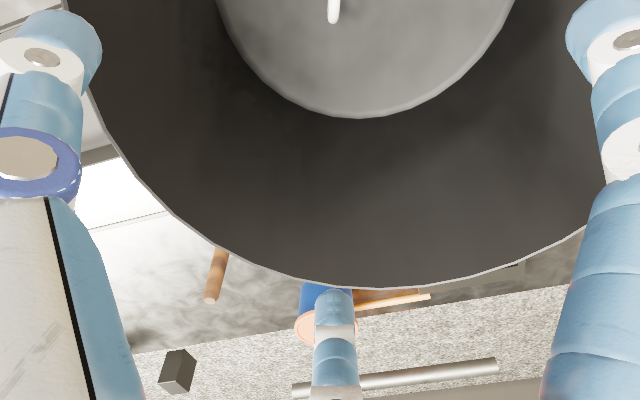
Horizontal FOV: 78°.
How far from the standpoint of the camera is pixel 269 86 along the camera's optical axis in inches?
19.87

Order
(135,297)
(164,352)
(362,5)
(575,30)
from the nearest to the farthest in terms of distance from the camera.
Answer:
(575,30)
(362,5)
(135,297)
(164,352)

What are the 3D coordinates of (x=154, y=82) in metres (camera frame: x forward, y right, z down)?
(0.296, -0.123, -0.088)

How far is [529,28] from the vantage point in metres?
0.405

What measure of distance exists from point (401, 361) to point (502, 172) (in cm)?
242.7

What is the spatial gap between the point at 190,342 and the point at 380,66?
778mm

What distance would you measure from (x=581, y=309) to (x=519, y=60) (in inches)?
16.80

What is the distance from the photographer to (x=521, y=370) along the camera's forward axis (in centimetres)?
259.8

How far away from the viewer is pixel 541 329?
2270 millimetres

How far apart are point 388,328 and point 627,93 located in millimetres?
2349

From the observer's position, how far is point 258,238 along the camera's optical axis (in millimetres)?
338

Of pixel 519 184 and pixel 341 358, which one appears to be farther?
pixel 519 184

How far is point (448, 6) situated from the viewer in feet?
1.463

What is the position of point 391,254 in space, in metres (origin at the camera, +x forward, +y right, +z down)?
(0.363, 0.065, 0.050)

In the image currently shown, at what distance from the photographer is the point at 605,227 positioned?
6.1 centimetres

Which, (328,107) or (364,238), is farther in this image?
(328,107)

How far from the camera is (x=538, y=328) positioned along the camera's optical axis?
7.427 ft

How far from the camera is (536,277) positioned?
30.45 inches

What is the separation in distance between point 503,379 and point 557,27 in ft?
9.462

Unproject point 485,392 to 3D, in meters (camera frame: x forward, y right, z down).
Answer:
(2.686, 1.122, 1.305)

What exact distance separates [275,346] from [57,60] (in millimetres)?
2510

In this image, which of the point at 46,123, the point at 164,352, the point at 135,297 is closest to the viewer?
the point at 46,123

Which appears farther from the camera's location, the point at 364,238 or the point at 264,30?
the point at 264,30
